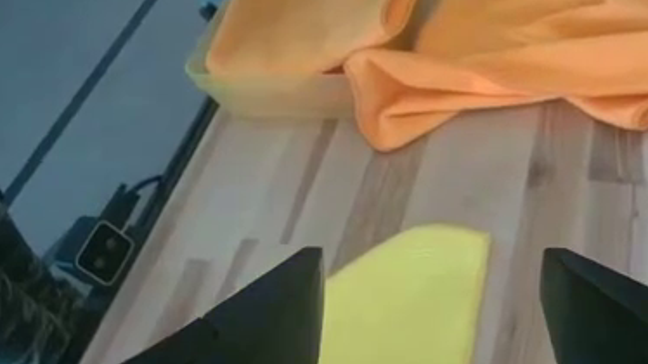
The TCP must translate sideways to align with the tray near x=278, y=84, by 10.1cm left.
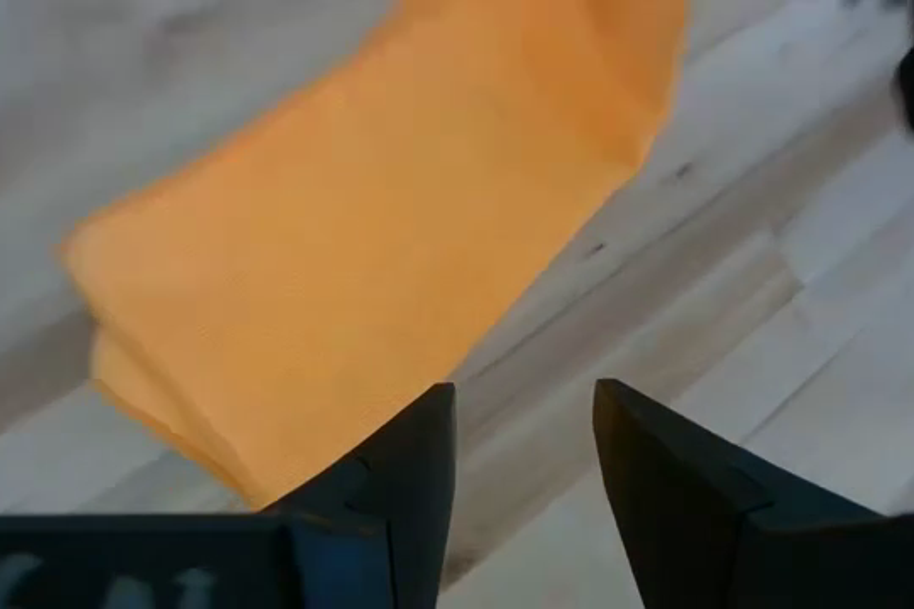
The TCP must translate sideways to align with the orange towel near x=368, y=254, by 6.3cm left.
